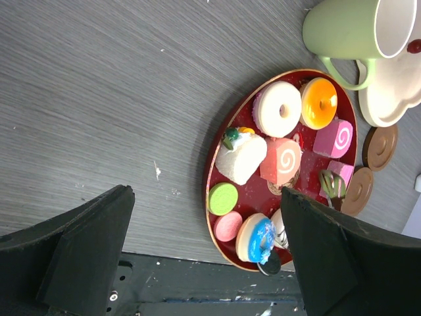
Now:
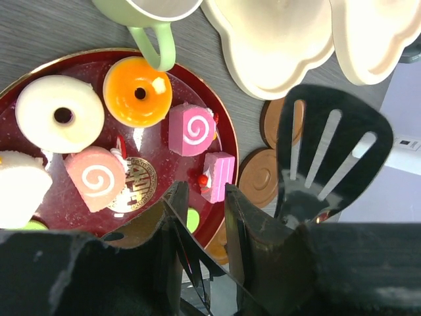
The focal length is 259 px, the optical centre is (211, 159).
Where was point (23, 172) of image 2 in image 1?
[262, 143]
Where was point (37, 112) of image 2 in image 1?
[273, 104]
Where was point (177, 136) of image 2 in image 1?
[327, 141]
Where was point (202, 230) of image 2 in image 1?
hidden
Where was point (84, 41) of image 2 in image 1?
[290, 62]
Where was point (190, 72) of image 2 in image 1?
[346, 95]
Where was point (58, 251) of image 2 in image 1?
on the gripper
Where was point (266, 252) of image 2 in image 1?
on the gripper
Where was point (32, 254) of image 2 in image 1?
on the gripper
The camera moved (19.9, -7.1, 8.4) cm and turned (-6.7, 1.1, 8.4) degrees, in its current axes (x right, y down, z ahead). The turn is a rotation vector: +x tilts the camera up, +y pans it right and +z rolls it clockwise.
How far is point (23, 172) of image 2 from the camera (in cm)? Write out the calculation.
In image 1: (262, 143)
Lens distortion: small
Without the rotation = (262, 143) rotated by (6.7, -1.1, -8.4) degrees = (252, 105)
Parallax in x = 252 − 23 = 229 px
Pixels from centre = 252 − 211 = 41 px
Depth = (focal length × move right − pixels from centre × move ahead) ÷ parallax = (259 × 19.9 − 41 × 8.4) ÷ 229 = (5154.1 − 344.4) ÷ 229 = 4809.7 ÷ 229 = 21.0 cm
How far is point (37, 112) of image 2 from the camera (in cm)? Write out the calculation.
In image 1: (273, 104)
Lens distortion: small
Without the rotation = (273, 104) rotated by (6.7, -1.1, -8.4) degrees = (259, 63)
Parallax in x = 259 − 37 = 222 px
Pixels from centre = 259 − 211 = 48 px
Depth = (focal length × move right − pixels from centre × move ahead) ÷ parallax = (259 × 19.9 − 48 × 8.4) ÷ 222 = (5154.1 − 403.2) ÷ 222 = 4750.9 ÷ 222 = 21.4 cm
